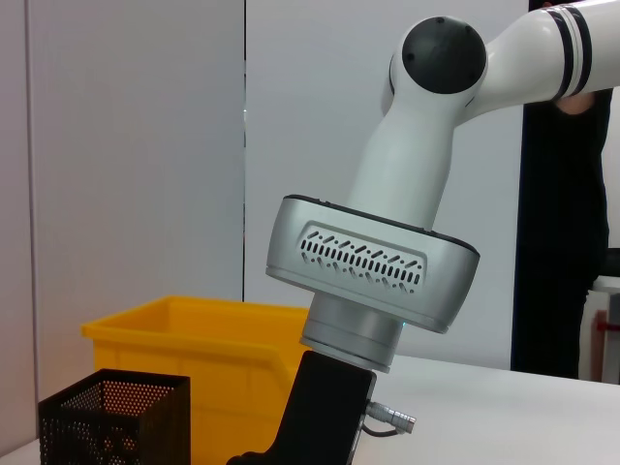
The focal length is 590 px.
Estimate the camera's range to the point at (119, 227). Measure in m. Use a full sentence.
Answer: The depth of the point at (119, 227) is 0.657 m.
Estimate the camera's range to the point at (257, 418). Measure in m. Use a full sentence.
Answer: The depth of the point at (257, 418) is 0.472 m.
Estimate the camera's range to the point at (220, 246). Measure in m. Use a full sentence.
Answer: The depth of the point at (220, 246) is 0.861 m.
Estimate the camera's range to the point at (276, 160). Measure in m. Use a full sentence.
Answer: The depth of the point at (276, 160) is 0.897 m.
Estimate the camera's range to the point at (163, 400). Measure in m. Use a full sentence.
Answer: The depth of the point at (163, 400) is 0.376 m.
Estimate the camera's range to the point at (213, 161). Measure in m. Use a full sentence.
Answer: The depth of the point at (213, 161) is 0.831 m.
